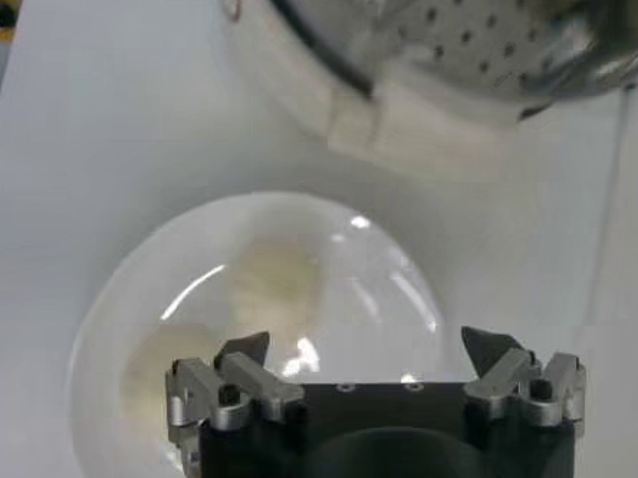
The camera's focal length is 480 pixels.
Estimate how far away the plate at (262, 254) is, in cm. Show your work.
Real size ≈ 28.7 cm
Opposite edges: (69, 400), (402, 252)
Size in pixels = √((402 − 69)² + (400 − 252)²) = 364 px
Depth = focal length × real size / size in pixels = 480 × 28.7 / 364 = 37.8 cm
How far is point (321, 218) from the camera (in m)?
0.397
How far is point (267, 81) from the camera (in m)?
0.356
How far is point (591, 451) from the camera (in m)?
0.499
